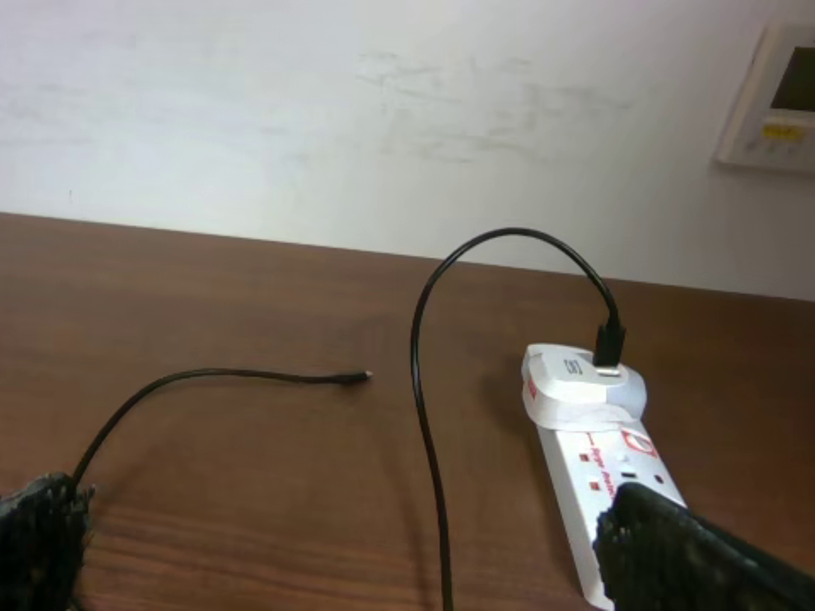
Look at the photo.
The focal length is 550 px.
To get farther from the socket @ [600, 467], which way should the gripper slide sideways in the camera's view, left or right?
left
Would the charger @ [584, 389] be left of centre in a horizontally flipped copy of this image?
yes
